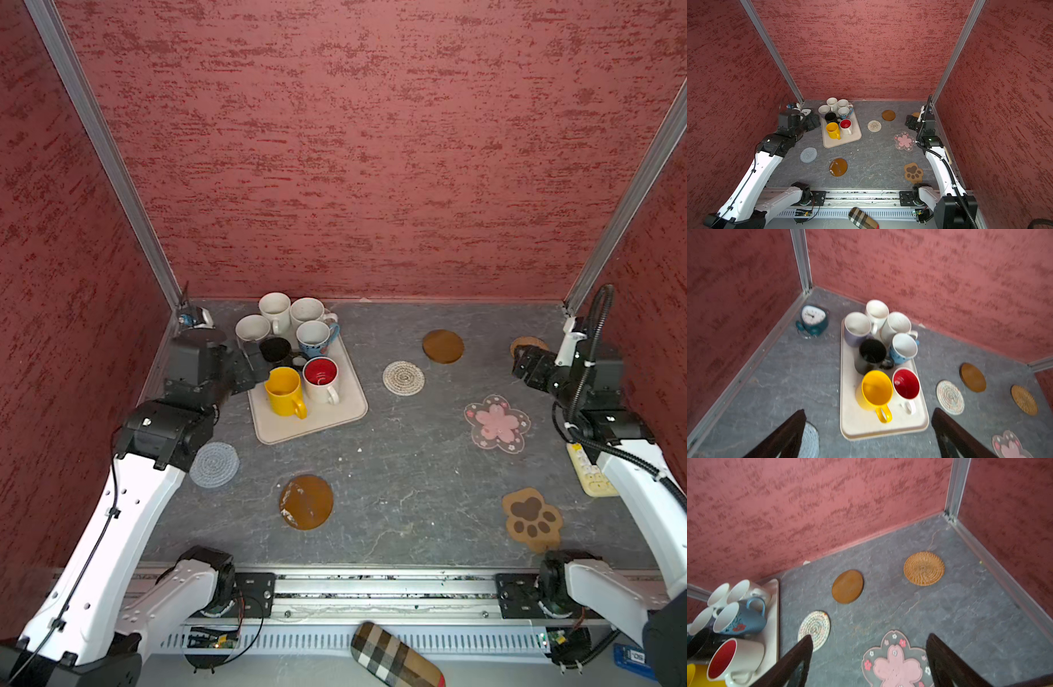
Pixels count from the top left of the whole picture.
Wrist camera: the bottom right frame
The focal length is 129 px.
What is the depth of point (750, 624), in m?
0.39
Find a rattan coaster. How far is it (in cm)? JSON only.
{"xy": [923, 568], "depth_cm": 36.7}
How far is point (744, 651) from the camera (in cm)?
34.1
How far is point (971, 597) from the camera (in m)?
0.30
